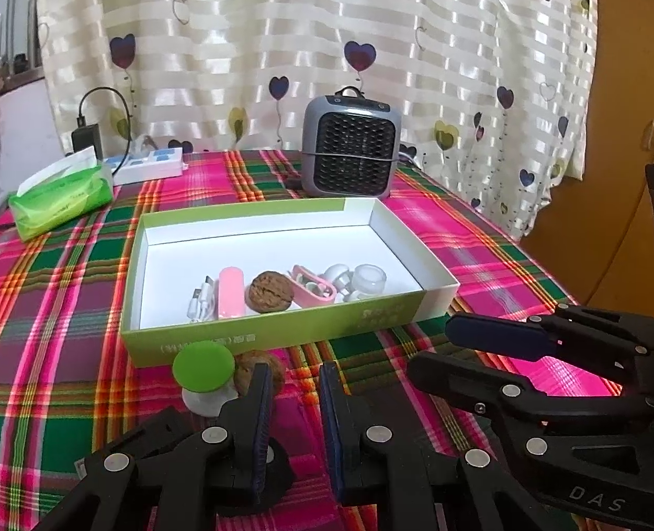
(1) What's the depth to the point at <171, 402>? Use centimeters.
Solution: Relative to the camera, the point at <171, 402> sits at a depth of 15.8 cm.
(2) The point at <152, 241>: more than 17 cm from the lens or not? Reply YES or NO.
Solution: YES
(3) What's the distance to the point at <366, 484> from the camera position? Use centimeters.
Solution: The distance between the camera and the point at <366, 484> comes out to 6.3 cm.
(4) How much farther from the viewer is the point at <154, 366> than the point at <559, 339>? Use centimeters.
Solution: The point at <154, 366> sits deeper in the scene than the point at <559, 339>, by 4.8 cm.
